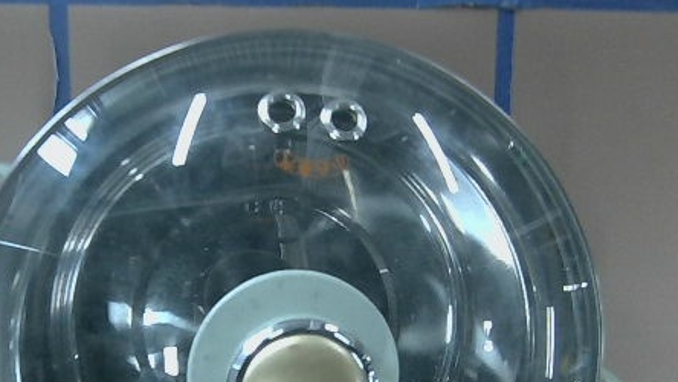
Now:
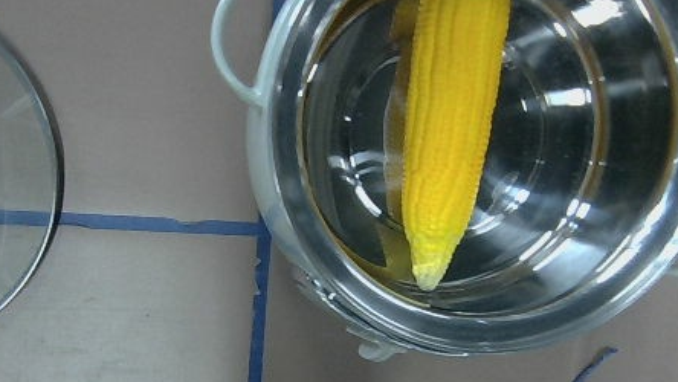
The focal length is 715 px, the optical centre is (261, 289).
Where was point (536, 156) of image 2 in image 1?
hidden
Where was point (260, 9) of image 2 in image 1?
hidden
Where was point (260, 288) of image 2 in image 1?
out of view
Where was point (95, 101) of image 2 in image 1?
out of view
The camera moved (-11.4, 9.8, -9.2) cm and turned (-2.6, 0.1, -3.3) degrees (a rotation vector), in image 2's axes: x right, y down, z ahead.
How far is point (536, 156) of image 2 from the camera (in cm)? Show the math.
Match in image 1: hidden, so can't triangulate
Estimated depth ~ 46.3 cm
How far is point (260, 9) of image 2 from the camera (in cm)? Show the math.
Match in image 1: hidden, so can't triangulate
Estimated depth ~ 47.5 cm
